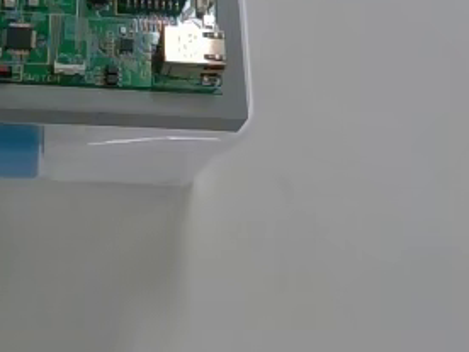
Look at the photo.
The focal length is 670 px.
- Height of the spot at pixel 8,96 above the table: 142 millimetres
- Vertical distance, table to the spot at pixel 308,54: 0 millimetres
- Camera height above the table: 377 millimetres
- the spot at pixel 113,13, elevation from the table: 143 millimetres
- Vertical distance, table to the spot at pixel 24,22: 143 millimetres
